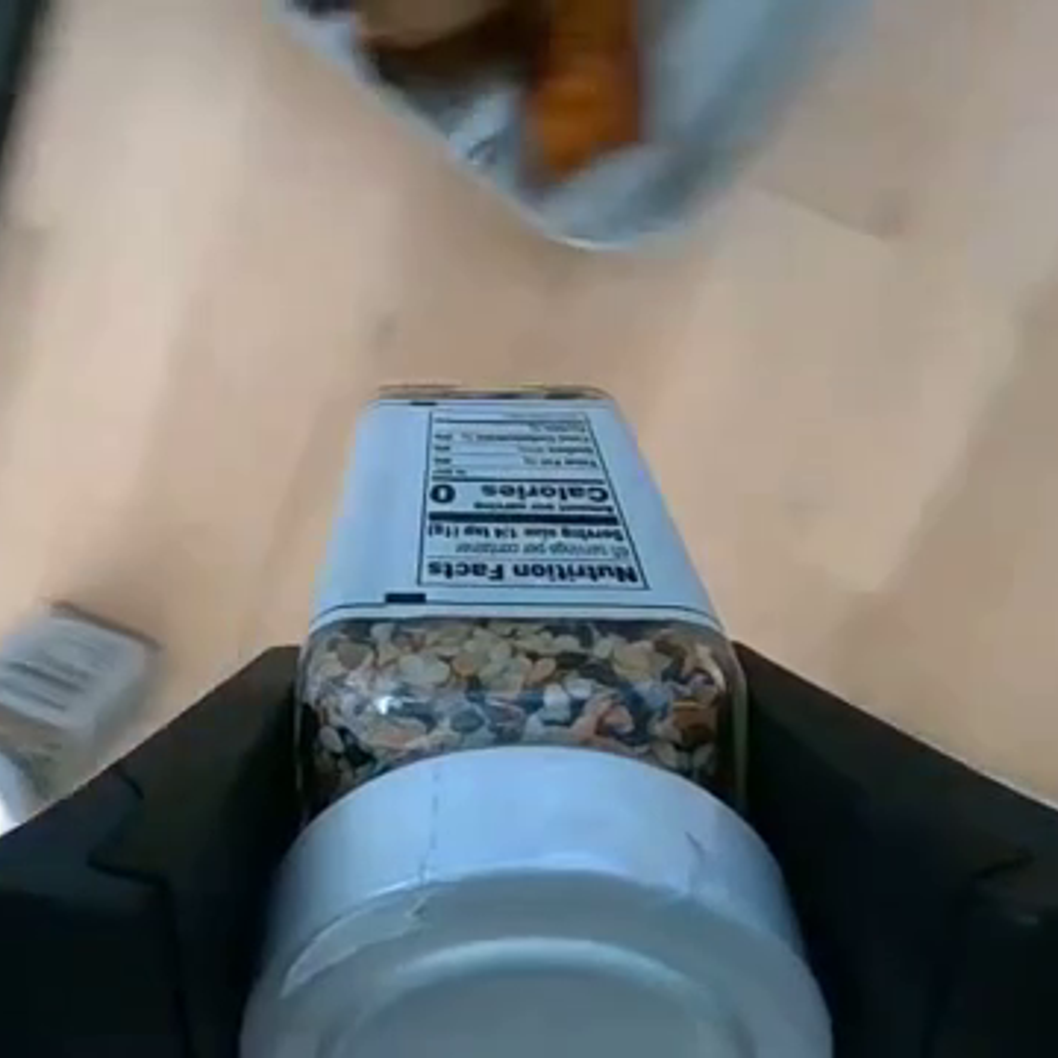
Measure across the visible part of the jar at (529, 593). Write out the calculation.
Actual size ~ 3.8 cm
Endpoints: (316, 600), (703, 589)
Apparent size = sqrt((703 - 316)**2 + (600 - 589)**2) = 387 px
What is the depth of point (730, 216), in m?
0.275
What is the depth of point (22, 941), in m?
0.046
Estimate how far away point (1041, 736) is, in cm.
30.9
